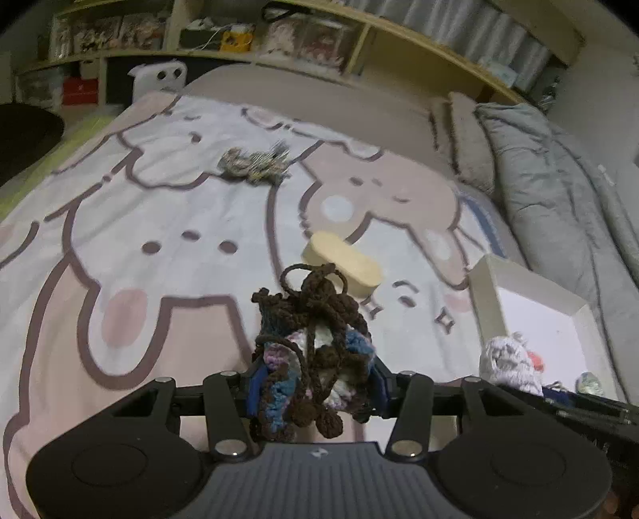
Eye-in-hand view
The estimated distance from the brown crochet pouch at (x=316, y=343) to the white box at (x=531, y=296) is 47 centimetres.
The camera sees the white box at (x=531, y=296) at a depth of 42 centimetres.
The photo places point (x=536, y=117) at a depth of 62 centimetres.
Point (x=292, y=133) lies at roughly 51 centimetres from the camera.
